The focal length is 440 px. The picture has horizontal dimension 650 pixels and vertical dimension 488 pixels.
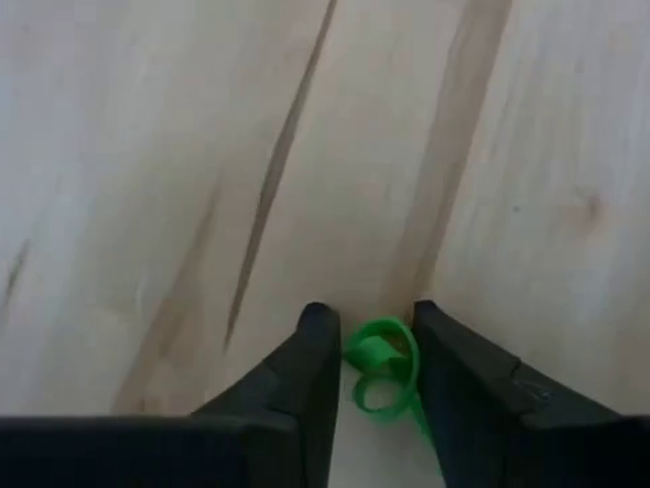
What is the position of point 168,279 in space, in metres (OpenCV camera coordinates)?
(-0.036, 0.008, 0.102)

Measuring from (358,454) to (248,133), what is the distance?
0.08 m

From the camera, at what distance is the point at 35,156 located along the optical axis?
0.10m

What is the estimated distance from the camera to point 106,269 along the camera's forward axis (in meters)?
0.10

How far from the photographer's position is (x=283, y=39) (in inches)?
4.17

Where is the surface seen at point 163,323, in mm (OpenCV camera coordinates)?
(-37, 18, 101)

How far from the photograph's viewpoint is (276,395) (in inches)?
2.49

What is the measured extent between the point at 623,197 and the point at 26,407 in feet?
0.49

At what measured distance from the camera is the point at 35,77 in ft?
0.34

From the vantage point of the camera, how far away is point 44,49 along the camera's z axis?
106 millimetres

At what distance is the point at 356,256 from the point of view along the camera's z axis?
4.02 inches

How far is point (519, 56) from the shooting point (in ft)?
0.35

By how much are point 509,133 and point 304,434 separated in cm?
8.5

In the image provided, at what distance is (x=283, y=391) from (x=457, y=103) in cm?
7.9
